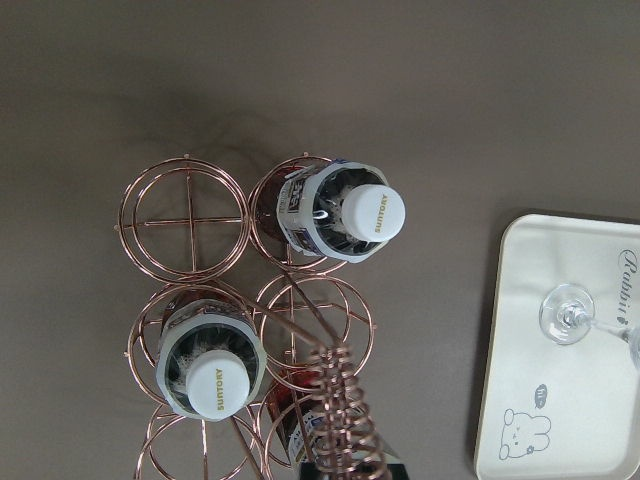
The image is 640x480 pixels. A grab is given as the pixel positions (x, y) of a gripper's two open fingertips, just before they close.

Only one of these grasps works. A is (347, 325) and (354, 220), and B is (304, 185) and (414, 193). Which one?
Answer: B

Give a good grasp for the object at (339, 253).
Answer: [[334, 263], [350, 156]]

